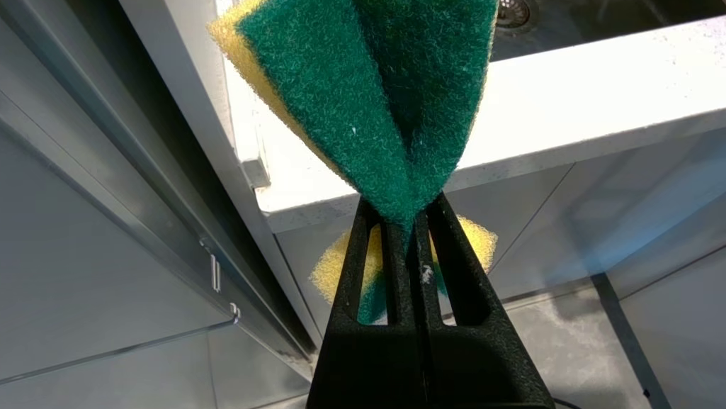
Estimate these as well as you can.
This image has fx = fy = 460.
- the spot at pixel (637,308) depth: 40.0 in
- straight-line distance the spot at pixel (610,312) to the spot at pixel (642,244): 10.0 in
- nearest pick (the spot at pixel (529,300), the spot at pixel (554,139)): The spot at pixel (554,139)
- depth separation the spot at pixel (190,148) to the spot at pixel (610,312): 30.1 in
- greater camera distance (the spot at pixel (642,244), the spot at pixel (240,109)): The spot at pixel (642,244)
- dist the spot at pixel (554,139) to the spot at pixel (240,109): 10.1 in
